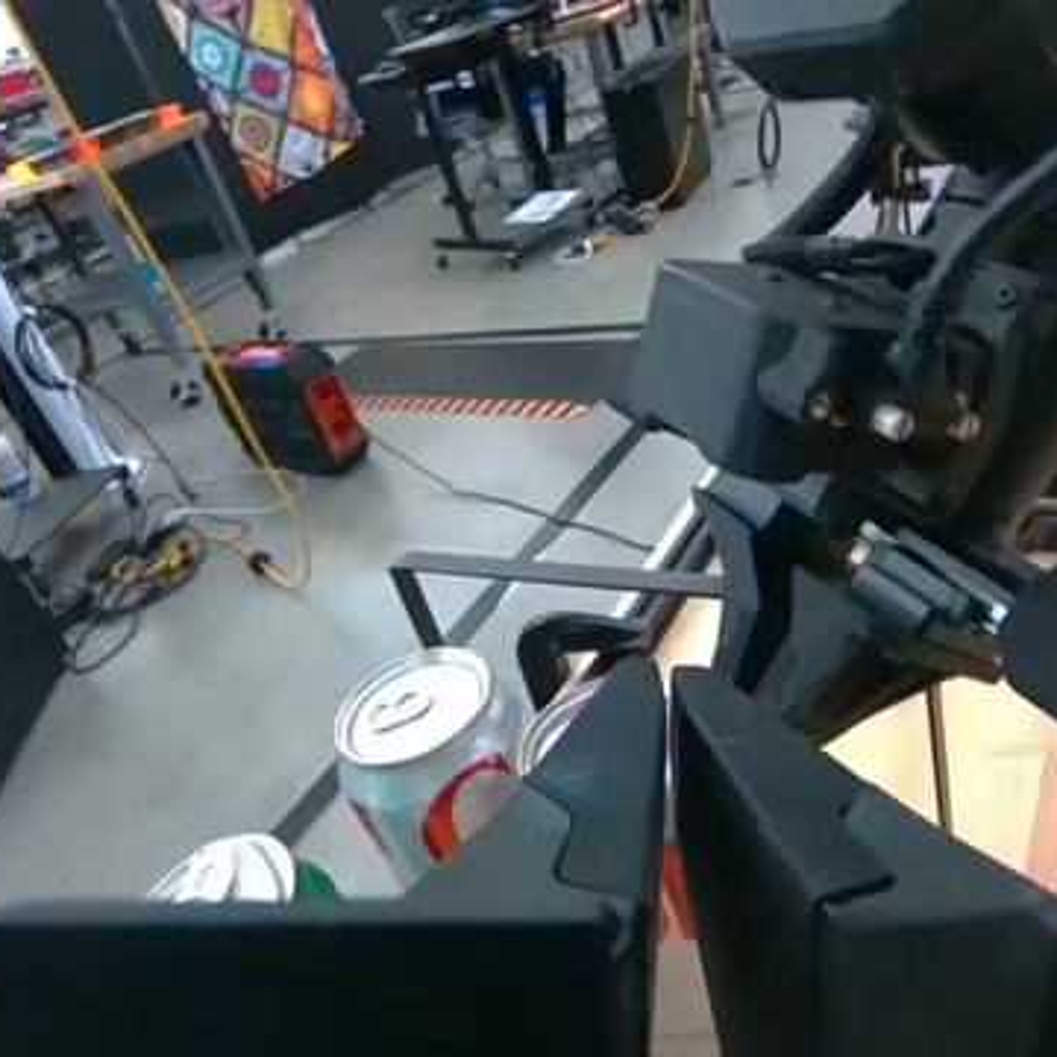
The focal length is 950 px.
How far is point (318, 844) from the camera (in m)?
1.674
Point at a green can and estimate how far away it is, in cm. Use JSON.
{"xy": [248, 867], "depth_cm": 26.7}
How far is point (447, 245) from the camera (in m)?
4.446
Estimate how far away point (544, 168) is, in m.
4.342
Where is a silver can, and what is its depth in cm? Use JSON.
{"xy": [430, 723], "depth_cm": 30.3}
